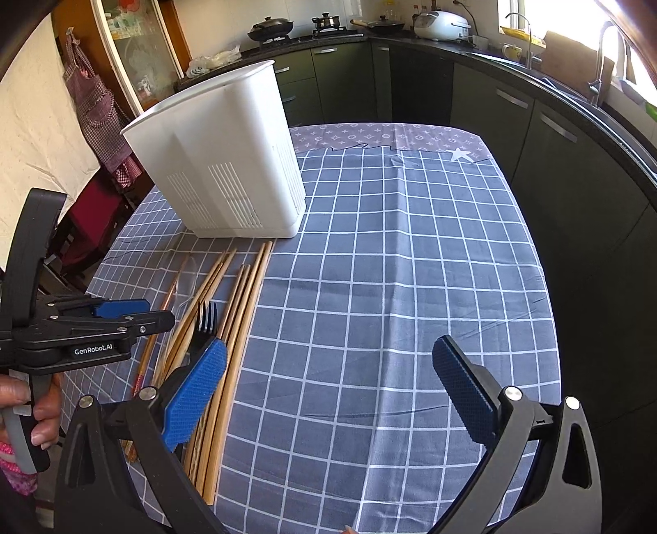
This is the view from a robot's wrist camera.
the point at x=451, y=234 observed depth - 21.8 cm.
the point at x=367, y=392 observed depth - 15.7 cm.
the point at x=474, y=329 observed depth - 16.6 cm.
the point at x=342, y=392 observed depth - 16.0 cm.
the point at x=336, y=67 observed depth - 126.3 cm.
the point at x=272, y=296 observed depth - 21.2 cm.
